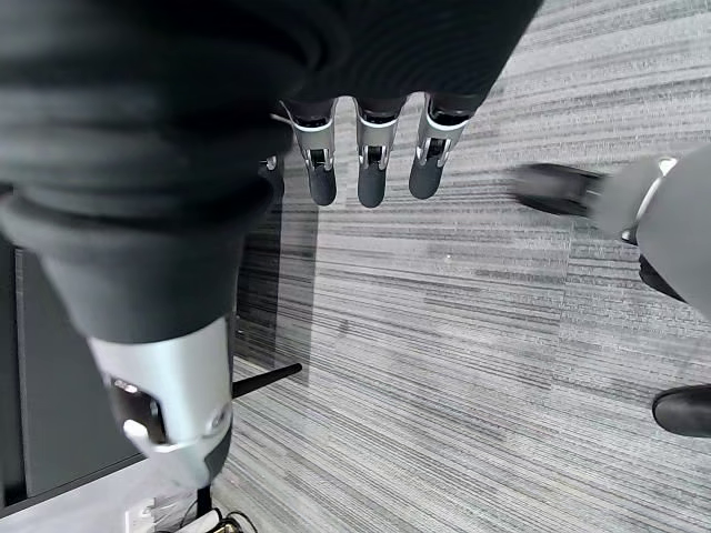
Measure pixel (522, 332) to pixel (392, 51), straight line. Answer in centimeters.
61.9 cm.
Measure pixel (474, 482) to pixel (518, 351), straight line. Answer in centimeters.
27.4 cm.
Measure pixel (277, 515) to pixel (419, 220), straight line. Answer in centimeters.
98.2 cm.
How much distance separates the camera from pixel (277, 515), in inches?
42.5 in.
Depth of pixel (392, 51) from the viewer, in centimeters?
7.0 cm.
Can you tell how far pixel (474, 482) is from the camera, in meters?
0.668 m.
